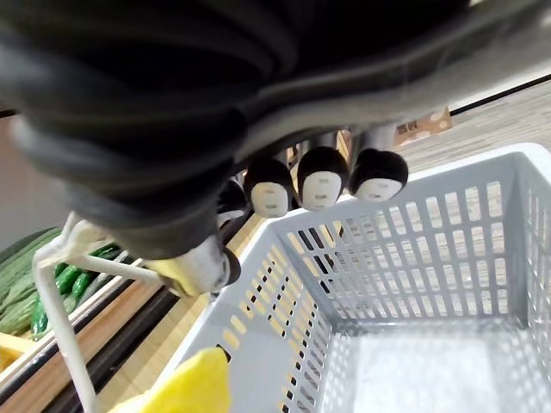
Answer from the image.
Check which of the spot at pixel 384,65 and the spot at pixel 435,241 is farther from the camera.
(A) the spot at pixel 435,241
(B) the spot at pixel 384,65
(A)
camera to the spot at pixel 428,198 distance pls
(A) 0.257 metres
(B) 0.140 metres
(A)
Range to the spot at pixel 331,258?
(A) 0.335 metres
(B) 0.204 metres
(A)
